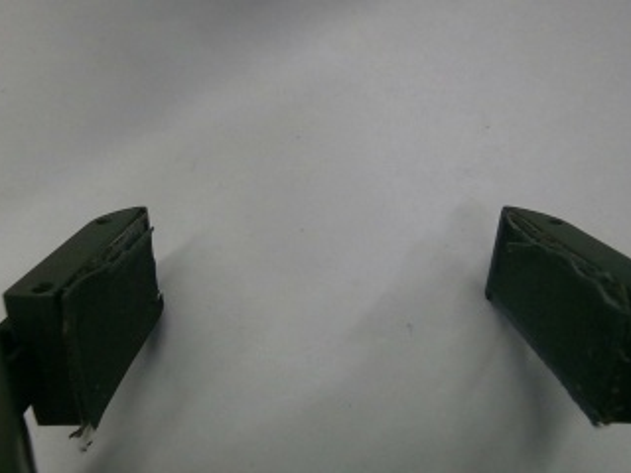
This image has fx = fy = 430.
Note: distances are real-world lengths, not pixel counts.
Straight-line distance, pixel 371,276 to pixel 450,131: 5.2 cm.
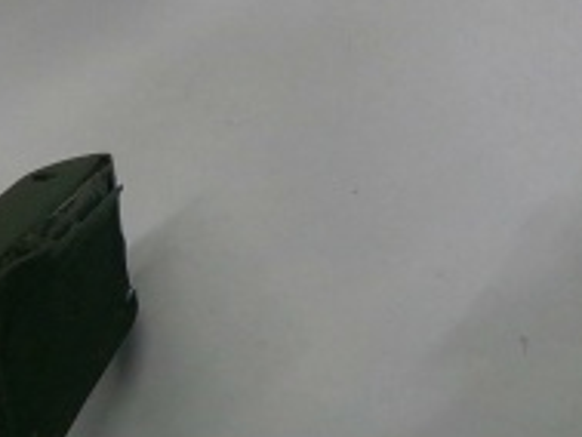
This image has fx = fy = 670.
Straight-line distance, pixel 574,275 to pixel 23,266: 7.8 cm.
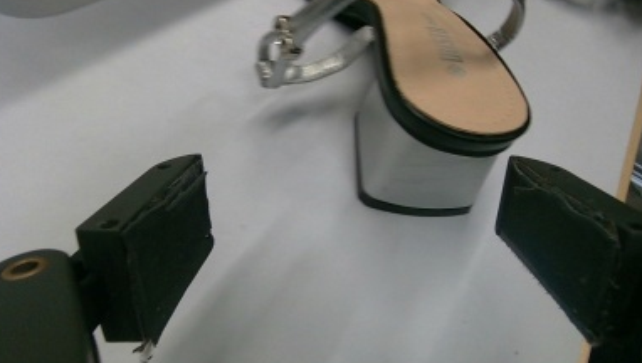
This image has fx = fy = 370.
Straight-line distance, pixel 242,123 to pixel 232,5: 8.9 cm.
